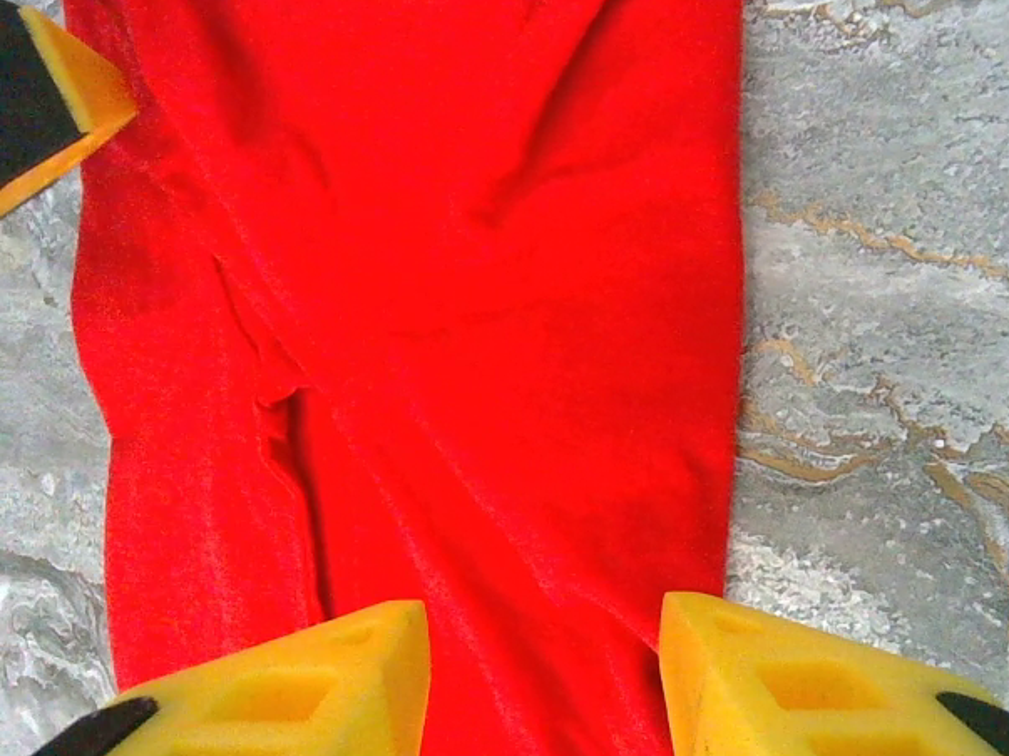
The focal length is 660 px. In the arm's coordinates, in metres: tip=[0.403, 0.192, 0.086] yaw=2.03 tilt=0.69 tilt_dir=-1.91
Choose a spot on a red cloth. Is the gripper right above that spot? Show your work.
Red cloth: at (407, 283)
Going straight down, the gripper lands at: (678, 543)
Error right in the image ≈ -0.072 m
Error up in the image ≈ 0.065 m
Image right, in the arm's axes = (cos(yaw), sin(yaw)) = (cos(2.03), sin(2.03)) = (-0.443, 0.896)
Image up, in the arm's axes = (-sin(yaw), cos(yaw)) = (-0.896, -0.443)
Move = error right * image right + error up * image up = -0.072 * (-0.443, 0.896) + 0.065 * (-0.896, -0.443) = (-0.026, -0.093) m
Goal = tip + move = (0.403, 0.192) + (-0.026, -0.093) = (0.377, 0.099) m
Length of the move = sqrt((-0.026)^2 + (-0.093)^2) = 0.097 m
Lined up (within 0.02 m)? 0.097 >= 0.02, so no
